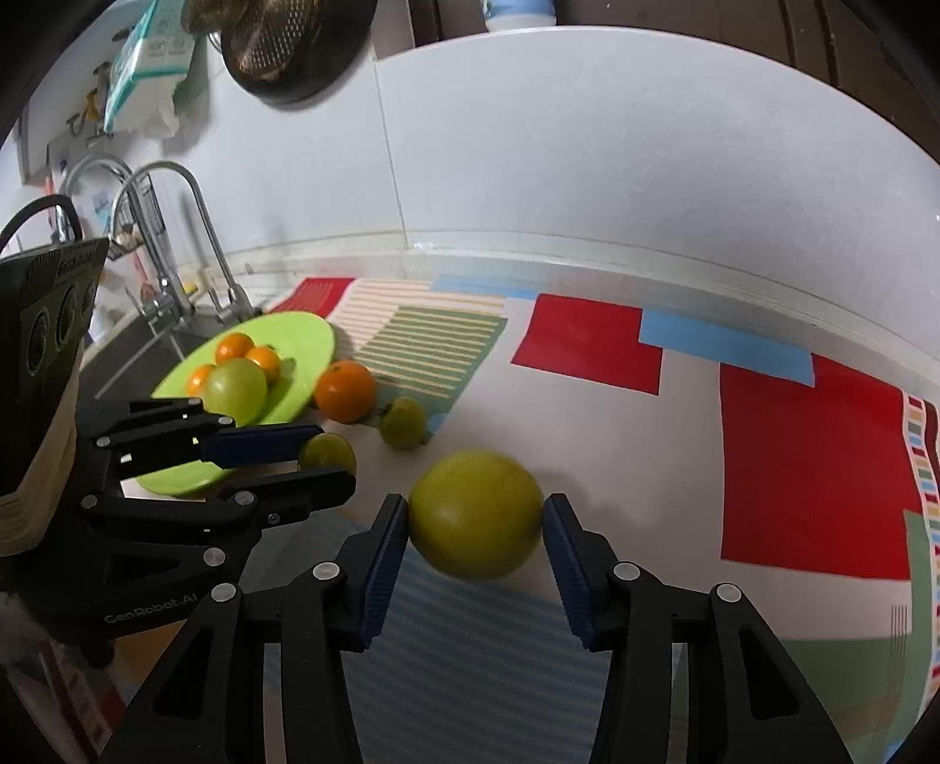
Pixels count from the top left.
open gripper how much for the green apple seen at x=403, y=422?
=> Somewhere near 2.7 centimetres.
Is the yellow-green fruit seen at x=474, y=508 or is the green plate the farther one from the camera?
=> It's the green plate.
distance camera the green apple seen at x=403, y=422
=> I'd estimate 19.6 centimetres.
